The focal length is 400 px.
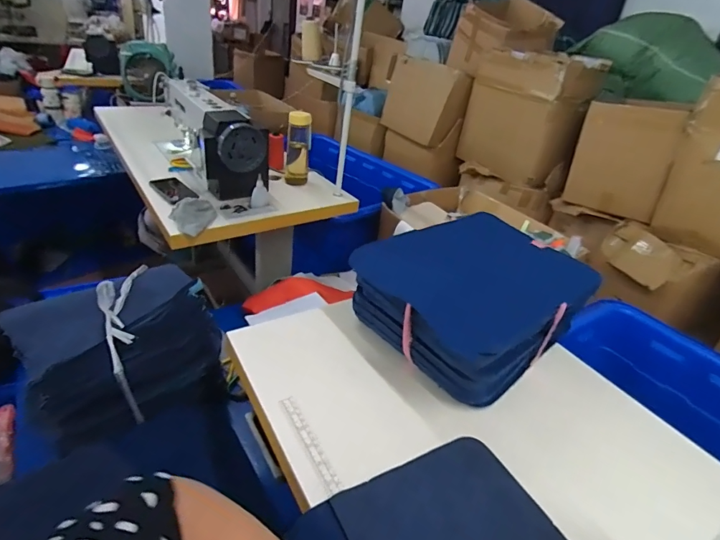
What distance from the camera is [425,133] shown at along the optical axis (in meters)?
2.731

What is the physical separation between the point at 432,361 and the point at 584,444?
228 mm

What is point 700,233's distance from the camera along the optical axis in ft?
5.920

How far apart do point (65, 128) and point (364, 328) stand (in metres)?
2.233

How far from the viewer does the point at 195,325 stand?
67.4cm

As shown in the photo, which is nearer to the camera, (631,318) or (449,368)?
(449,368)

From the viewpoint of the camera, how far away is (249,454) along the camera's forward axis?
729 mm

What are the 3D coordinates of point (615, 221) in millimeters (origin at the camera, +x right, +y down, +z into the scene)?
(1320, -256, 2129)

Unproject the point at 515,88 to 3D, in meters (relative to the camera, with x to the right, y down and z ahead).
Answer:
(0.881, -1.032, 2.274)

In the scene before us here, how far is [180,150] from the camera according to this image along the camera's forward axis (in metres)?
1.351

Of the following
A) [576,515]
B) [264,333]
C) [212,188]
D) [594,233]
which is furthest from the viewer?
[594,233]

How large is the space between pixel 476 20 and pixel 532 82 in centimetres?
62.5

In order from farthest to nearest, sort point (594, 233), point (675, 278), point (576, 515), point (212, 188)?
1. point (594, 233)
2. point (675, 278)
3. point (212, 188)
4. point (576, 515)

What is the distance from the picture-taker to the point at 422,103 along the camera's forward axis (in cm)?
273.1

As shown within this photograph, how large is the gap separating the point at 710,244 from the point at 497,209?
1006mm

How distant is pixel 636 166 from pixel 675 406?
1.323 meters

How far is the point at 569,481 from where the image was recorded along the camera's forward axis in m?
0.538

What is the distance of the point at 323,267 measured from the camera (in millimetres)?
1431

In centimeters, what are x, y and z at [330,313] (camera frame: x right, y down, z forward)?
(-5.2, 7.5, 69.4)

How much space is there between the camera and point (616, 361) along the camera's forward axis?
3.765 ft

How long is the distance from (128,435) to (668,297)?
85.71 inches

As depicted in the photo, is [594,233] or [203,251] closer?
[203,251]

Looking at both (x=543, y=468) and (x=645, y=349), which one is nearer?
(x=543, y=468)
